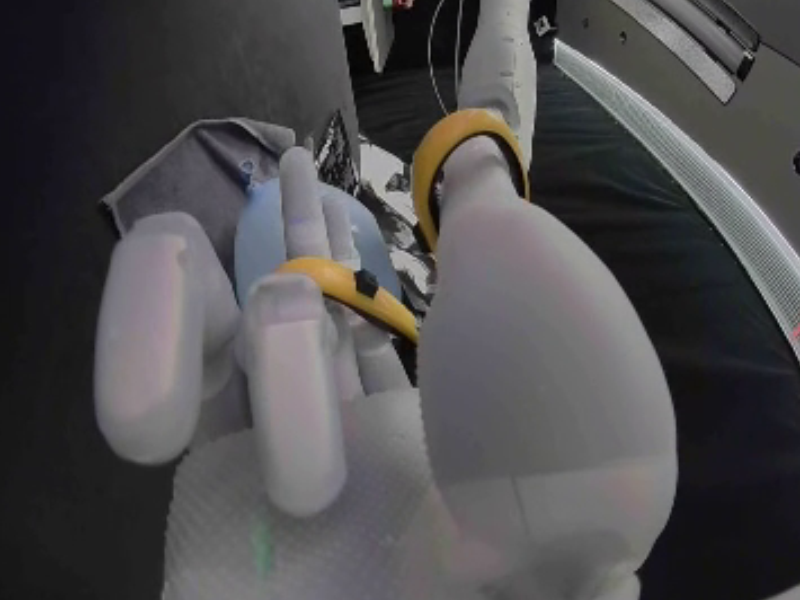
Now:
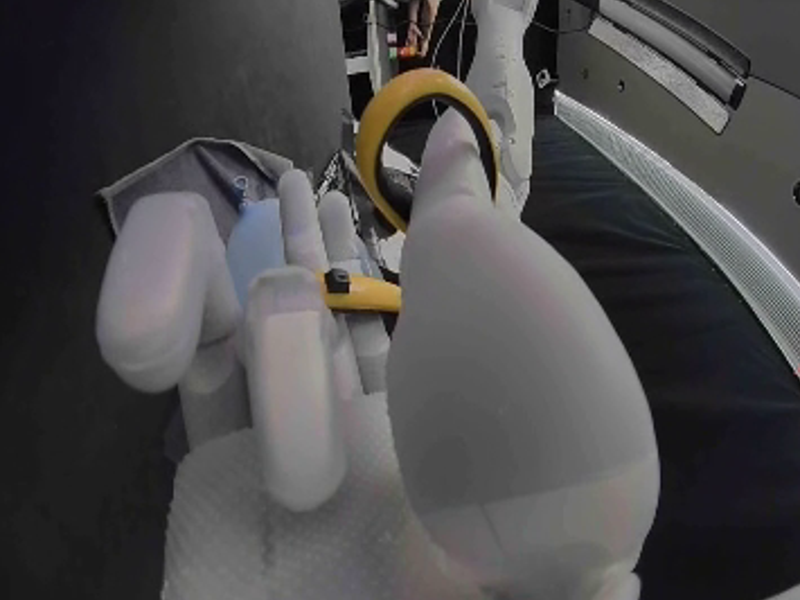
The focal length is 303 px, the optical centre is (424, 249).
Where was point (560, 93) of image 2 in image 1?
[559, 42]
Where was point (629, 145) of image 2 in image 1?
[630, 98]
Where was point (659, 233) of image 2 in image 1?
[657, 189]
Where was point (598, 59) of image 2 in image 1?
[601, 12]
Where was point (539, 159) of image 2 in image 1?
[538, 108]
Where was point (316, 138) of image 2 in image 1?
[314, 101]
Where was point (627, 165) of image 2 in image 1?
[627, 118]
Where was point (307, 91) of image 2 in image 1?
[304, 53]
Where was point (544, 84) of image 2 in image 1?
[543, 32]
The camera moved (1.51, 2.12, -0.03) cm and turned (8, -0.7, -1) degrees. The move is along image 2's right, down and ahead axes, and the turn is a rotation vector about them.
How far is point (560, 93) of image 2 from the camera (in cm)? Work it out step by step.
Same point in image 1: (559, 42)
Lens distortion: too large to triangulate
Depth by eye ≈ 265.6 cm
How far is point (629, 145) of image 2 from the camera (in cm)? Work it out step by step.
Same point in image 1: (630, 98)
Lens distortion: too large to triangulate
Depth by eye ≈ 175.7 cm
